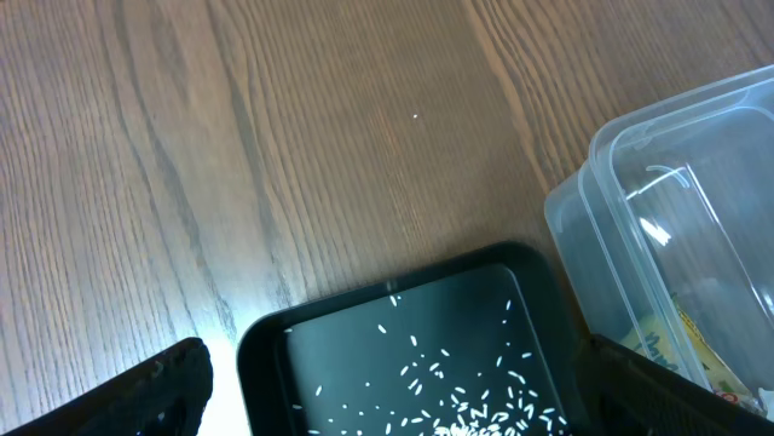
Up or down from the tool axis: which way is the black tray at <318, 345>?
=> Move the gripper down.
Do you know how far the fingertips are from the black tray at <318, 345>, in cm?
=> It measures 17.5 centimetres.
